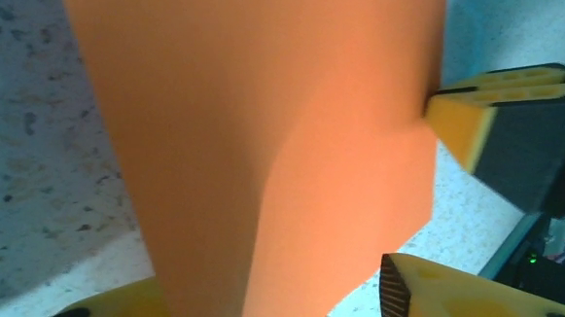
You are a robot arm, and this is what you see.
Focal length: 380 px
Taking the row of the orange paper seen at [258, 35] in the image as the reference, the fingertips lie below it.
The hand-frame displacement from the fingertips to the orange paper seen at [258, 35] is 1 inch left, 2 inches up and 2 inches forward.
